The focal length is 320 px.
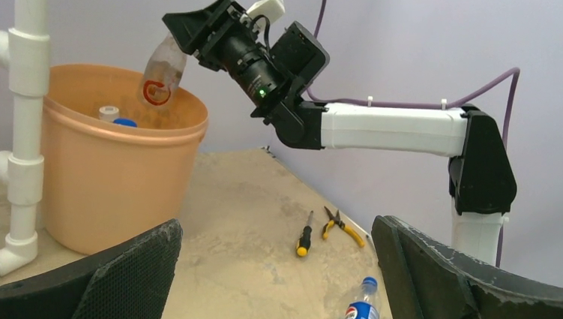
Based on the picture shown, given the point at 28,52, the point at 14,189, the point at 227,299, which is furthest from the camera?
the point at 227,299

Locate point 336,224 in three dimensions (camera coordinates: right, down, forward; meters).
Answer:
(0.147, 0.172, 0.847)

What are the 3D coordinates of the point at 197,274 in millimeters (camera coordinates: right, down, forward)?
(-144, 198, 556)

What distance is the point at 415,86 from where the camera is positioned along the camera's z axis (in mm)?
793

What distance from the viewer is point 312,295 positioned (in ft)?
1.972

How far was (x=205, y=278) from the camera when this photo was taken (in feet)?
1.819

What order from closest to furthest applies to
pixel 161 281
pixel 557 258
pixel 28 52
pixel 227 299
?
pixel 161 281 < pixel 28 52 < pixel 227 299 < pixel 557 258

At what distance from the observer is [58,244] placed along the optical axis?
20.26 inches

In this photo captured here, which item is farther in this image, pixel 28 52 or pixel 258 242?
pixel 258 242

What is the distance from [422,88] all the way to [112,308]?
32.54 inches

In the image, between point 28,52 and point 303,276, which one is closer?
point 28,52

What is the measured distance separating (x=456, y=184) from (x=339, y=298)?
0.343 m

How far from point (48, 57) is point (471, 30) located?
2.541ft

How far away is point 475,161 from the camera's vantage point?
1.245 feet

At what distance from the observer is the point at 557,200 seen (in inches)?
24.05

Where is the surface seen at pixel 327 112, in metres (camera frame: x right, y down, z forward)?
(0.061, -0.061, 0.417)

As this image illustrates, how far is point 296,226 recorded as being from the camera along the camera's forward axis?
30.71 inches

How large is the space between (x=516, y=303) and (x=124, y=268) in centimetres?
9.8

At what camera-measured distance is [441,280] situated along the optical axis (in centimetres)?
8.2

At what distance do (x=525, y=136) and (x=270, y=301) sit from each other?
61.3cm

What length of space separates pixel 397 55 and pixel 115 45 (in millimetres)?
651

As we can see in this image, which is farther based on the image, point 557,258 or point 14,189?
point 557,258

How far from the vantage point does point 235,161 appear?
37.70 inches
